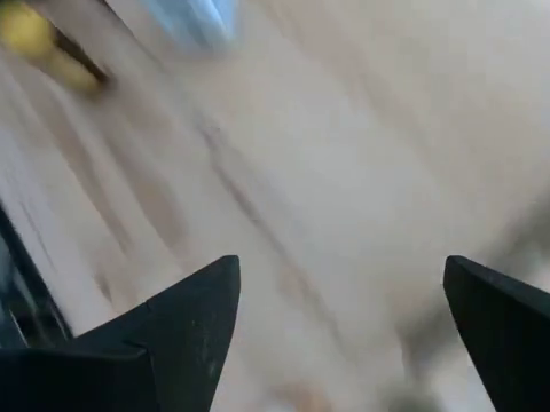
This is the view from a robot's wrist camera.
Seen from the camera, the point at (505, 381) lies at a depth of 7.6 centimeters.
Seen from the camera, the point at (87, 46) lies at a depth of 50.7 centimeters.
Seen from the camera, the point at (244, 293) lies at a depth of 37.2 centimeters.
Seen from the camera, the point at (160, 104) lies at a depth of 45.3 centimeters.
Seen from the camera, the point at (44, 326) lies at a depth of 40.9 centimeters.
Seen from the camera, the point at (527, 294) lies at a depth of 7.2 centimeters.
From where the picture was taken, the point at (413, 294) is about 32.7 centimeters away.
